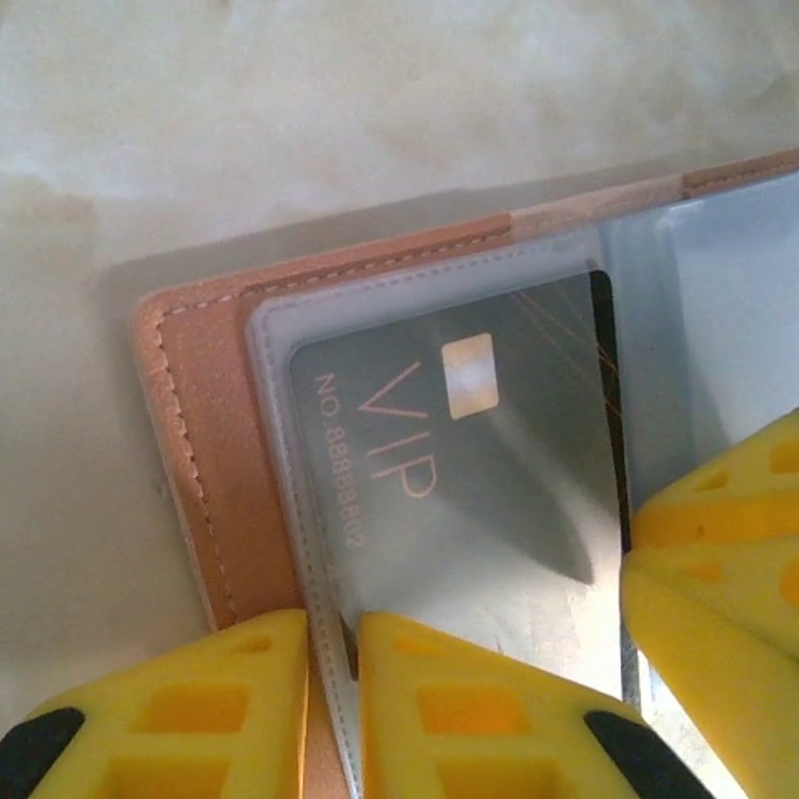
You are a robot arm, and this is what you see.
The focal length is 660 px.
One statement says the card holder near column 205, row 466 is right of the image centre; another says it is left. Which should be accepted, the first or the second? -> The second
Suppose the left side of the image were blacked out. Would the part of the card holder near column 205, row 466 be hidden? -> Yes
